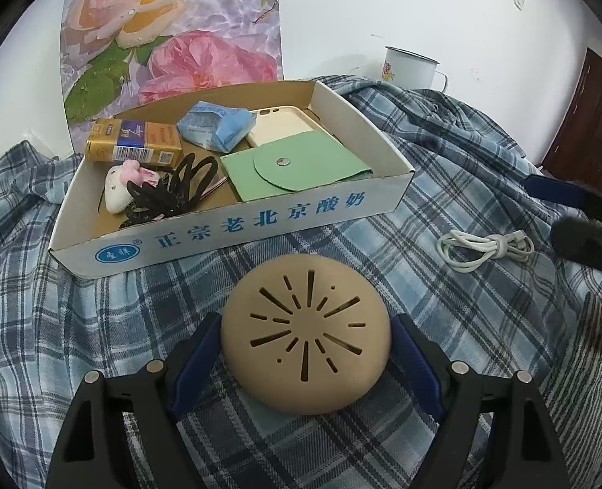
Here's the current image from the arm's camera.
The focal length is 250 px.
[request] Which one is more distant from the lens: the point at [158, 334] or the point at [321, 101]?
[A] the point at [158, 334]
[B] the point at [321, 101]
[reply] [B]
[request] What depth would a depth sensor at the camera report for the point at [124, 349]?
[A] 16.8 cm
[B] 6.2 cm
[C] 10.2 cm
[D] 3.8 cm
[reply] [C]
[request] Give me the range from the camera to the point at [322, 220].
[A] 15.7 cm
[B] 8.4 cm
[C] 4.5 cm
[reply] [A]
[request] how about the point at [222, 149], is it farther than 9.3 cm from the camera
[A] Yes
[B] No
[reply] [A]
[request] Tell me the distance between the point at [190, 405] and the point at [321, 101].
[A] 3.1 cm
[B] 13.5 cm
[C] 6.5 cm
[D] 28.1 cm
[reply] [D]
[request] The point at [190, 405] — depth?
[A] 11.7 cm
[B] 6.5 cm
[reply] [B]
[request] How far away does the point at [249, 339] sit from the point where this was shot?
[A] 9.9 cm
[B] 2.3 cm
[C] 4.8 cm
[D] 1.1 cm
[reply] [A]
